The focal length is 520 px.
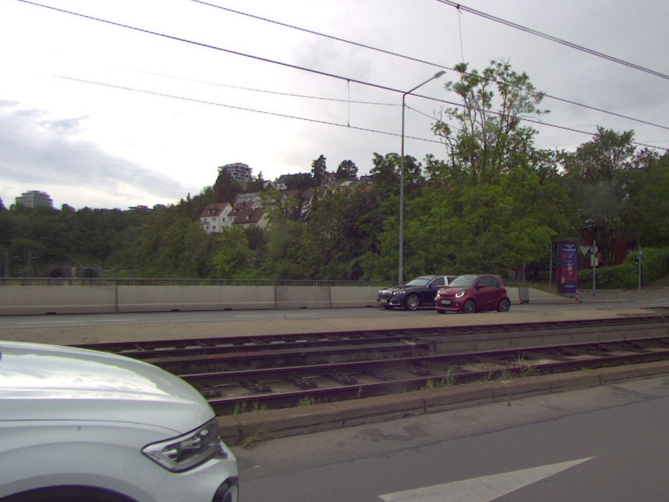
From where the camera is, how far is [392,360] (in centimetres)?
847

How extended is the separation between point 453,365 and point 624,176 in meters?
63.2

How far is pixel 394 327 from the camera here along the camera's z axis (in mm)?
13100

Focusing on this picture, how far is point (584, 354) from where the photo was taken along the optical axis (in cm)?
987

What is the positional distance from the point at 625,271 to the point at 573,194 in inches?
527

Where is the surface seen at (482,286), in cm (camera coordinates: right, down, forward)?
(567, 131, 1947)

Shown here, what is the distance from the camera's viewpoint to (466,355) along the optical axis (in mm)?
9152

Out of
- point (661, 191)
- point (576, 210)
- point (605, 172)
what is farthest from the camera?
point (661, 191)

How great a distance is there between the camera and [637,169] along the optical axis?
5889cm

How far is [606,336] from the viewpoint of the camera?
11106 millimetres

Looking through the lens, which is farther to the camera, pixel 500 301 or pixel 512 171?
pixel 512 171

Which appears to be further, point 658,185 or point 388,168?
point 658,185

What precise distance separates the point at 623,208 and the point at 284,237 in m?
39.1

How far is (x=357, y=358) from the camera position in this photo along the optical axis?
26.8ft

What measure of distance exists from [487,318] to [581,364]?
7.88m

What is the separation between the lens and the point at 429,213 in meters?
38.8

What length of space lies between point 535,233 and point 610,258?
3476 cm

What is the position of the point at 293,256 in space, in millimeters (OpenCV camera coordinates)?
(-4907, 589, 64481)

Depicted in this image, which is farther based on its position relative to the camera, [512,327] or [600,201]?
[600,201]

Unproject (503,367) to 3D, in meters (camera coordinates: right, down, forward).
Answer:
(2.52, 1.66, 7.55)

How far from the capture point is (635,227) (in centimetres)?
6993

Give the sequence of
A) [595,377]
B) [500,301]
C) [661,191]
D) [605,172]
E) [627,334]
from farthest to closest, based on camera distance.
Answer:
[661,191]
[605,172]
[500,301]
[627,334]
[595,377]

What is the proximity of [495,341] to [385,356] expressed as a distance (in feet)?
11.1
